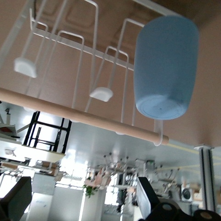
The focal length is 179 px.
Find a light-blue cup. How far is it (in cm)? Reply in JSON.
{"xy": [164, 69], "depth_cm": 18.3}
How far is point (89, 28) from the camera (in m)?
0.296
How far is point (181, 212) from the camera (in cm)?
10.5
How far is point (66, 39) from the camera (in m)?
0.329
